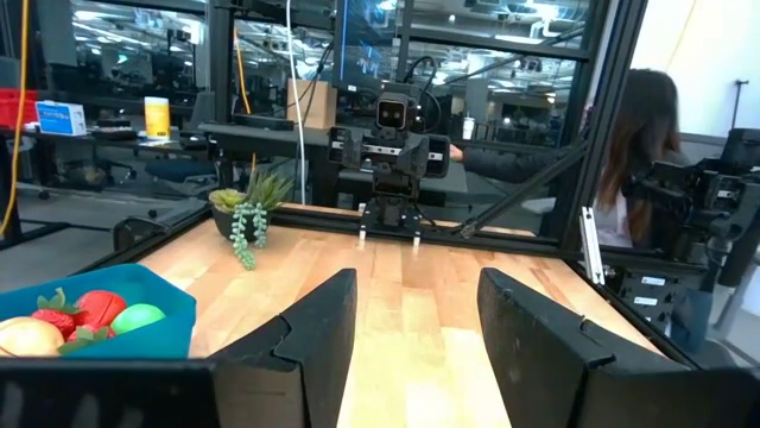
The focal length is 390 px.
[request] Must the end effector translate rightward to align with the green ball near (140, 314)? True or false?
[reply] false
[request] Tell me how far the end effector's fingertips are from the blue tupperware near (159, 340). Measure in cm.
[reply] 29.5 centimeters
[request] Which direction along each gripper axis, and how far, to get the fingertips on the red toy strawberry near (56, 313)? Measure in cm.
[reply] 28.8 centimeters left, then 13.1 centimeters down, then 17.8 centimeters forward
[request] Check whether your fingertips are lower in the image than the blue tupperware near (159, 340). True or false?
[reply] false
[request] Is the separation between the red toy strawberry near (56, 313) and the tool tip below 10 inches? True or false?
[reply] false
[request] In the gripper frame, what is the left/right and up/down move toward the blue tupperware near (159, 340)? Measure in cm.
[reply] 19.5 centimeters left, then 14.7 centimeters down
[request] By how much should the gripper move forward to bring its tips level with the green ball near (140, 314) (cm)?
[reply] 19.6 centimeters
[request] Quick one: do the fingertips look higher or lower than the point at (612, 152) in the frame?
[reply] lower
